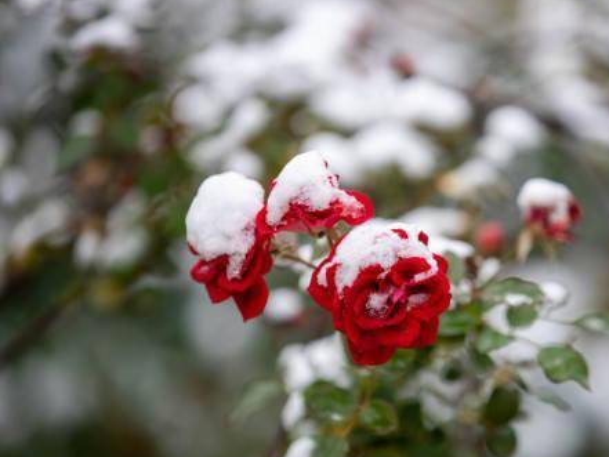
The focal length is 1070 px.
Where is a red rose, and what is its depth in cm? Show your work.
Pixel: (383, 290)
Opposite edges: (366, 224), (398, 347)
Apparent size = √((398 - 366)² + (347 - 224)²) = 127 px
True size ≈ 5.2 cm
Depth = focal length × true size / apparent size = 1070 × 5.2 / 127 = 43.8 cm
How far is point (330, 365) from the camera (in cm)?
60.4
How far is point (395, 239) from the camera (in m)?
0.441
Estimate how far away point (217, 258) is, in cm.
45.4
